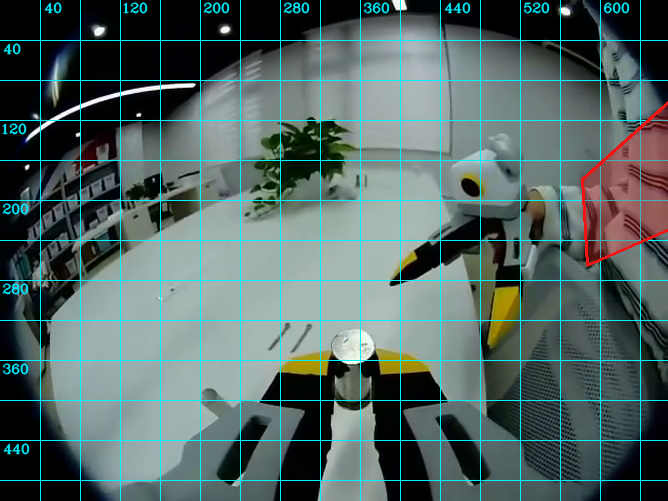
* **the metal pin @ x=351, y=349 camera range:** 0.10 m
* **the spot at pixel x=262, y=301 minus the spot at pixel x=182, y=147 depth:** -2.87 m
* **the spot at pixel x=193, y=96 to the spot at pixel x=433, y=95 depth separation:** 0.88 m
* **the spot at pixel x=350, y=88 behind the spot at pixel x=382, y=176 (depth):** 0.54 m
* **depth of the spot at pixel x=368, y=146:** 2.28 m
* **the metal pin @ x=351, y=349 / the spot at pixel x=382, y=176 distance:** 1.51 m
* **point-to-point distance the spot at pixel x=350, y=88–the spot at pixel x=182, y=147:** 3.72 m
